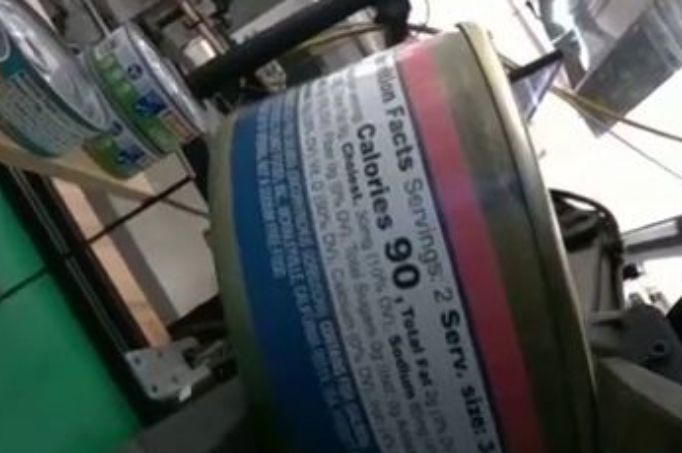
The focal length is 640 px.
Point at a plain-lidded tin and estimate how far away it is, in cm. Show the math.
Position in the image: (395, 286)
Endpoints: (232, 334), (563, 251)
Span in pixels = √((563 - 232)² + (334 - 251)²) = 341 px
True span ≈ 4.5 cm
Depth = focal length × true span / span in pixels = 640 × 4.5 / 341 = 8.4 cm
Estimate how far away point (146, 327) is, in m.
0.682
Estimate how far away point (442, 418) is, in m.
0.086
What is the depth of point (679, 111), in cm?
355.7
